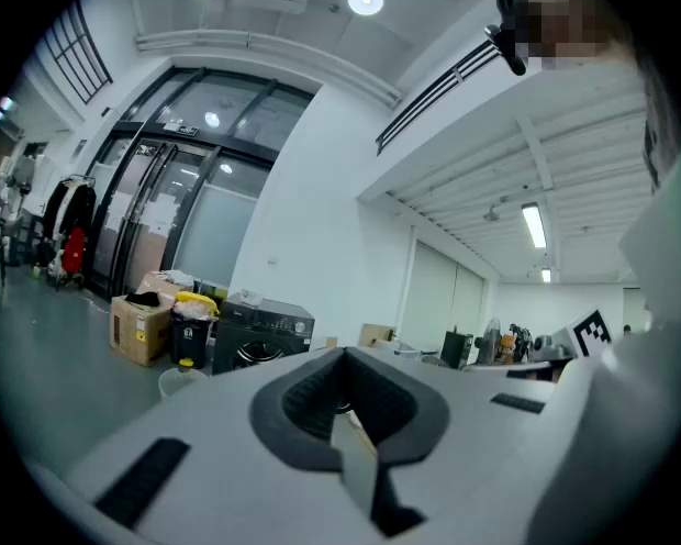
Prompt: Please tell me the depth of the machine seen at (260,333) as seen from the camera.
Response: It's about 93 centimetres away.

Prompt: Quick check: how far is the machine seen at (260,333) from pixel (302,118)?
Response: Around 282 centimetres, point to point.

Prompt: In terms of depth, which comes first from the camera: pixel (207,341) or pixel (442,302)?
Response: Going with pixel (207,341).

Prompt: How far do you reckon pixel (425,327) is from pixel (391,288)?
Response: Straight line: 123 centimetres.

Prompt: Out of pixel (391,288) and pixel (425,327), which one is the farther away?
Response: Looks like pixel (425,327).

